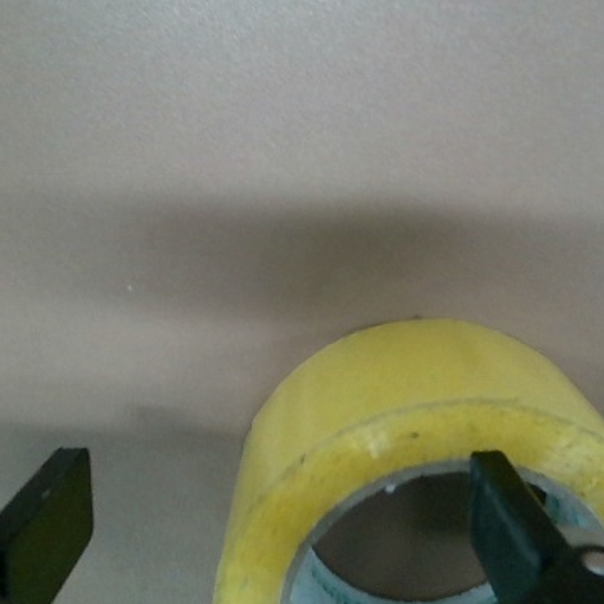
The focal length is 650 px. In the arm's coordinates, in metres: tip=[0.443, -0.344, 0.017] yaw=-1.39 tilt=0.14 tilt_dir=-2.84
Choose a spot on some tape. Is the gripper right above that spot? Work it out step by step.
Tape: pixel (428, 395)
Spot straight below the gripper: (283, 462)
Offset right in the picture ≈ 0.033 m
Offset up in the picture ≈ 0.027 m
Picture right, in the arm's axes = (cos(yaw), sin(yaw)) = (cos(-1.39), sin(-1.39)) = (0.180, -0.984)
Picture up, in the arm's axes = (-sin(yaw), cos(yaw)) = (0.984, 0.180)
Move = offset right × picture right + offset up × picture up = 0.033 × (0.180, -0.984) + 0.027 × (0.984, 0.180) = (0.033, -0.028) m
Target = tip + move = (0.443, -0.344) + (0.033, -0.028) = (0.476, -0.372) m
Distance to move = √(0.033² + (-0.028)²) = 0.043 m
Lined up (within 0.02 m)? 0.043 ≥ 0.02, so no
